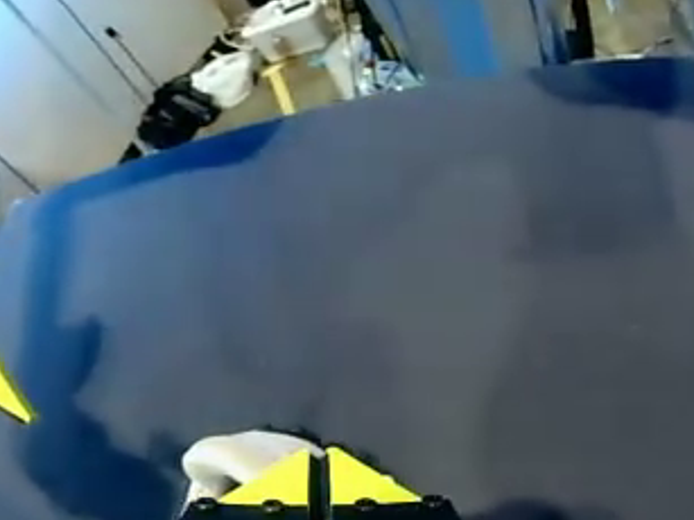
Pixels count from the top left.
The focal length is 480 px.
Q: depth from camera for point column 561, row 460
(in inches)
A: 9.3 inches
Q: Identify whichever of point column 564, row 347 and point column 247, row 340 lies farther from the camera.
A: point column 247, row 340
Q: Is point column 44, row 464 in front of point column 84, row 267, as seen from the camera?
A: yep
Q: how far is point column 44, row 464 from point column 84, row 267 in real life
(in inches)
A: 10.2 inches
